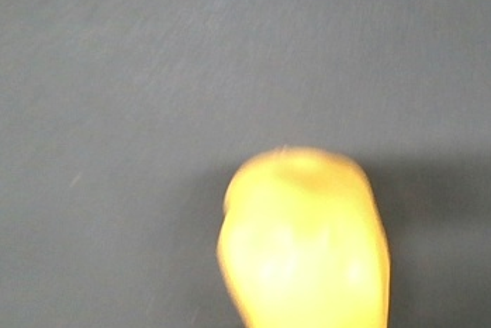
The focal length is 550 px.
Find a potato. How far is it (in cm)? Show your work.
Location: (304, 272)
Endpoints: (230, 298), (387, 248)
Apparent size = sqrt((387 - 230)**2 + (298 - 248)**2) = 165 px
Real size ~ 6.1 cm
Distance from the camera = focal length * real size / apparent size = 550 * 6.1 / 165 = 20.3 cm
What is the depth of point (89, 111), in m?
0.223
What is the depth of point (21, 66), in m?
0.219
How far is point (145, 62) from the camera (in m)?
0.219
